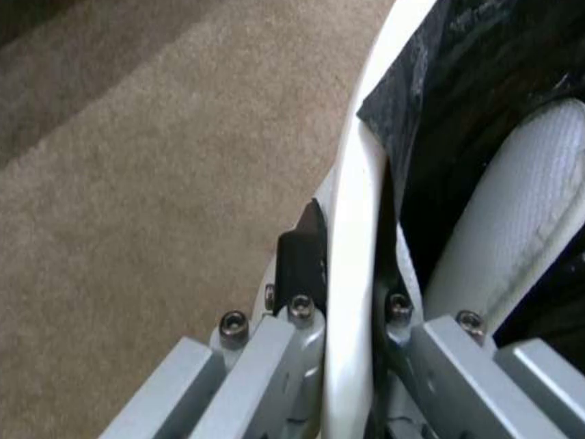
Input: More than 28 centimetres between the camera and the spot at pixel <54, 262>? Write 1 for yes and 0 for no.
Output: 1
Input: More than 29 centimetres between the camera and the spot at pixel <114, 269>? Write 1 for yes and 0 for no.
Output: 1
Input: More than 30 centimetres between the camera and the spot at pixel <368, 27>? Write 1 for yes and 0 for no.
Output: 1
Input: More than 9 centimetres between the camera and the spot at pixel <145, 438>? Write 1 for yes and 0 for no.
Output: 0
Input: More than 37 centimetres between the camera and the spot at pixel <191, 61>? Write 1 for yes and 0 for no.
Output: 1
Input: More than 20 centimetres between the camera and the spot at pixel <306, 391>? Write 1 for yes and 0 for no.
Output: 0
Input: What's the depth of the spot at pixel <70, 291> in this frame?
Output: roughly 35.6 centimetres
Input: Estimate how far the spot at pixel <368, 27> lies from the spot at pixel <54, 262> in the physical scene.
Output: roughly 53.9 centimetres
